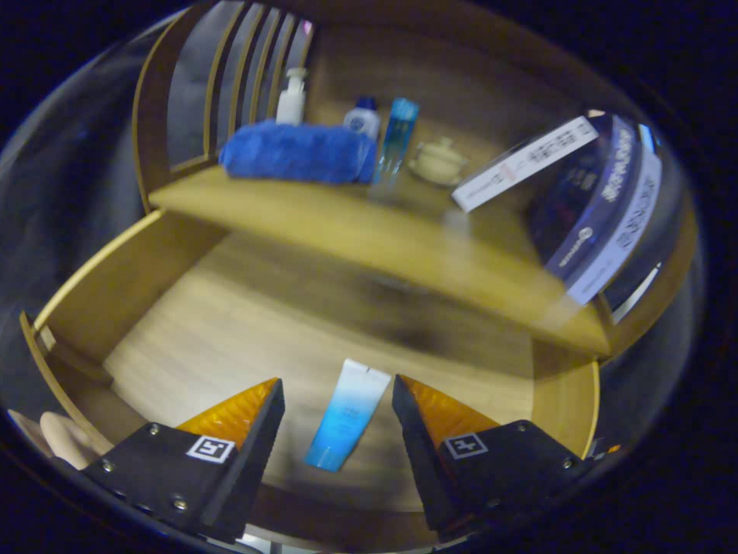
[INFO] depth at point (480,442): 2.5 inches
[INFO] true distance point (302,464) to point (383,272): 7.5 inches
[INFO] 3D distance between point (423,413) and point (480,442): 1.5 inches
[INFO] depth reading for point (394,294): 11.6 inches
